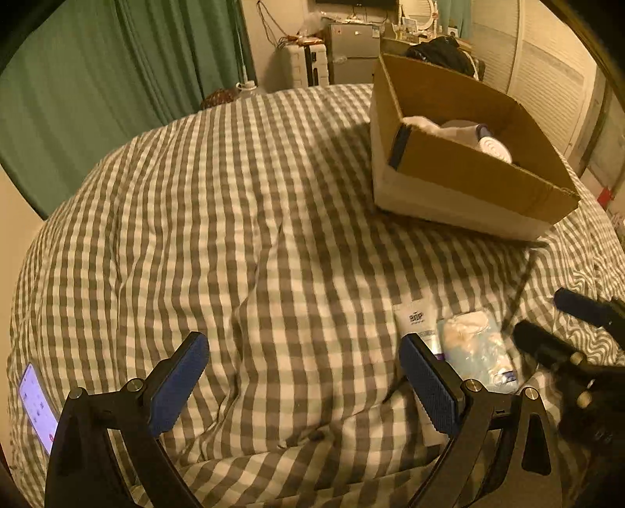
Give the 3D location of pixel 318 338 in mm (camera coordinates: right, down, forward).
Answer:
(10, 49, 160)

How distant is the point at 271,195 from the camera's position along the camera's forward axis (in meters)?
0.239

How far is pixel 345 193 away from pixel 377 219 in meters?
0.041

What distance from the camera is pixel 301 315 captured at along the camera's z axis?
0.168 m

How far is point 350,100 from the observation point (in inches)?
11.79

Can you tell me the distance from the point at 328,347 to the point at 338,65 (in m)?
1.833

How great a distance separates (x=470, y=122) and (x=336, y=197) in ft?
0.770

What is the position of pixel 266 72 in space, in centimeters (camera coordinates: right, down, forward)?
(-29.3, -157.7, 145.3)

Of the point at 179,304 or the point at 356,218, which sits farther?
the point at 356,218

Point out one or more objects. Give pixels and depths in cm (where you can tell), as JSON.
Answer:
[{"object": "white tube", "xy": [420, 322], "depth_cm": 16.4}, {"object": "lit phone", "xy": [37, 406]}, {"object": "cardboard box", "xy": [465, 184], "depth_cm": 14.2}, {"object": "pale blue tissue pack", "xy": [475, 350], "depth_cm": 12.9}, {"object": "thin dark cable", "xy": [522, 281]}]

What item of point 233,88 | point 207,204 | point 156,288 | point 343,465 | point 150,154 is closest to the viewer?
point 343,465

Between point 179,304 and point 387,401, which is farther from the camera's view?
point 179,304

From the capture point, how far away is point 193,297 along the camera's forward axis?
0.186 metres

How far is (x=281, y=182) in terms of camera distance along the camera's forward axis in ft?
0.806

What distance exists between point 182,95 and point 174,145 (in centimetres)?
187.1

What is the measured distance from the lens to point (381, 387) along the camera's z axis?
0.152 m

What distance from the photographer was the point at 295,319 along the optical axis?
0.547 feet

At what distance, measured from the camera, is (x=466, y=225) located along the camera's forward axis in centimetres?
18.3
